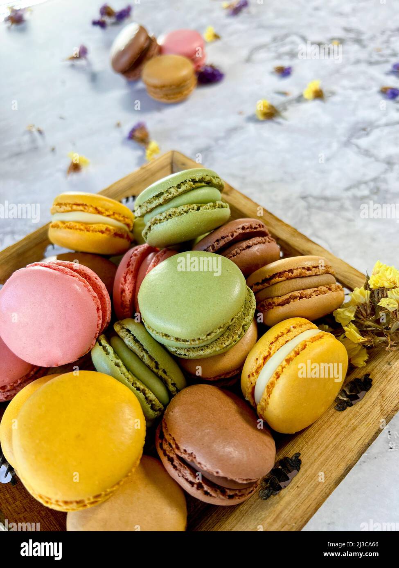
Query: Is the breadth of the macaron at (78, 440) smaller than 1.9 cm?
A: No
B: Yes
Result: A: No
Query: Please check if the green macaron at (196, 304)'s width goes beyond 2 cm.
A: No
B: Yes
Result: B: Yes
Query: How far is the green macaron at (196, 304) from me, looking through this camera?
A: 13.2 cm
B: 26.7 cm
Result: B: 26.7 cm
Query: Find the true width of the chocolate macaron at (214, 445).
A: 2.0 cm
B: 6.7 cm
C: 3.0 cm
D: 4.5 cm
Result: D: 4.5 cm
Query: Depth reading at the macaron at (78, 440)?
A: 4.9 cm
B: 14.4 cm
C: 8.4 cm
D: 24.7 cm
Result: D: 24.7 cm
